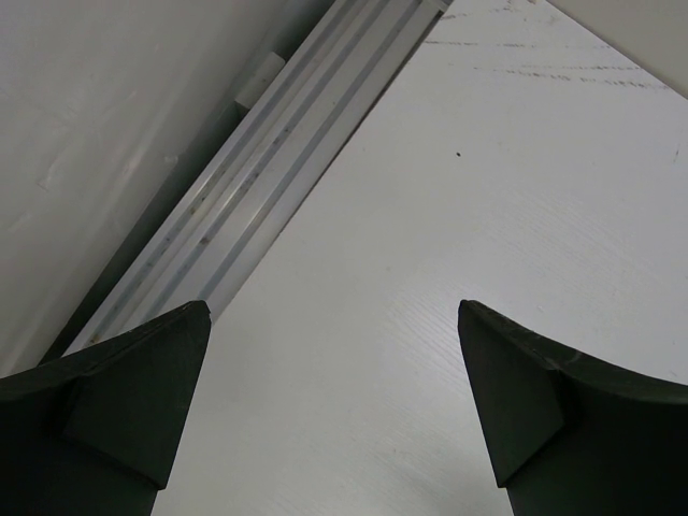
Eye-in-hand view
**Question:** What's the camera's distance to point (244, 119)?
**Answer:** Its depth is about 44.3 centimeters.

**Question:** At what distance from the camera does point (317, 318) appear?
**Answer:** Roughly 38.7 centimeters.

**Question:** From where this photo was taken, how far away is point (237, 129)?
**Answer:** Depth: 44.1 centimeters.

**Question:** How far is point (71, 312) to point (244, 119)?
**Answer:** About 26.0 centimeters apart.

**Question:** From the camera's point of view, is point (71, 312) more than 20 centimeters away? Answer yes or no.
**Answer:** yes

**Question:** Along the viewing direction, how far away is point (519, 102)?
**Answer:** 44.0 centimeters, roughly.

